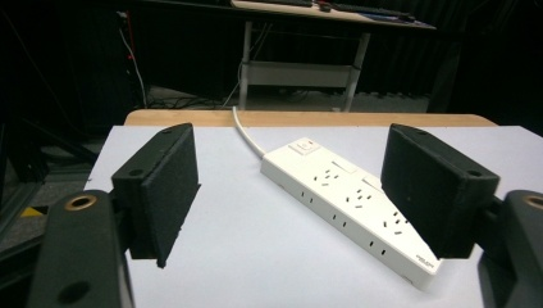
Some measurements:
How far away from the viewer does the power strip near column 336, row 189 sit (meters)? 0.315 m
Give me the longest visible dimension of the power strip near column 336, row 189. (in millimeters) 213 mm
